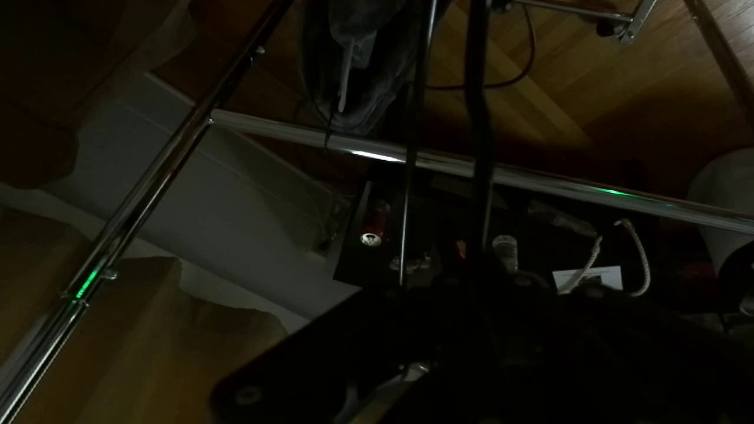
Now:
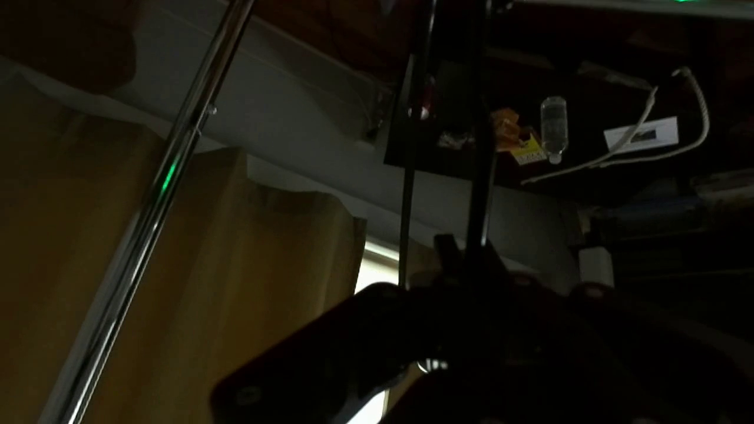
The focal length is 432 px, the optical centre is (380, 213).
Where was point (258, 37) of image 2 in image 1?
[220, 139]
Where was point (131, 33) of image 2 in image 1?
[73, 134]
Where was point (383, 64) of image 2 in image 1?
[343, 178]
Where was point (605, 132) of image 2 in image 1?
[554, 272]
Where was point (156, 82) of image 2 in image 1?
[98, 176]
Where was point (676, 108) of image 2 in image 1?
[619, 258]
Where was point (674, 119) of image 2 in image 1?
[617, 267]
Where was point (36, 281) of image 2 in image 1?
out of view
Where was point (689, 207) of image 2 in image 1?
hidden
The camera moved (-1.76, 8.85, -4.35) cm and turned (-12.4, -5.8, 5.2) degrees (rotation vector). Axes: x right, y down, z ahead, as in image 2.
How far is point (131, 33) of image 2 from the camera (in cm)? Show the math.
In image 1: (73, 134)
Lens distortion: small
With the camera's turn undone = (73, 134) rotated by (12.4, 5.8, -5.2) degrees = (110, 68)
Disparity in y = 68 - 33 = 35 px
Pixels from centre = 68 - 213 = -145 px
Depth = (focal length * move down - pixels from centre * move ahead) / disparity = (432 * 8.85 - (-145) * (-4.35)) / 35 = (3823.2 - 630.75) / 35 = 3192.45 / 35 = 91.2 cm
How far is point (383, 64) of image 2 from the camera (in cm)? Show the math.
In image 1: (343, 178)
Lens distortion: small
With the camera's turn undone = (343, 178) rotated by (12.4, 5.8, -5.2) degrees = (379, 83)
Disparity in y = 83 - 64 = 19 px
Pixels from centre = 83 - 213 = -130 px
Depth = (focal length * move down - pixels from centre * move ahead) / disparity = (432 * 8.85 - (-130) * (-4.35)) / 19 = (3823.2 - 565.5) / 19 = 3257.7 / 19 = 171.5 cm
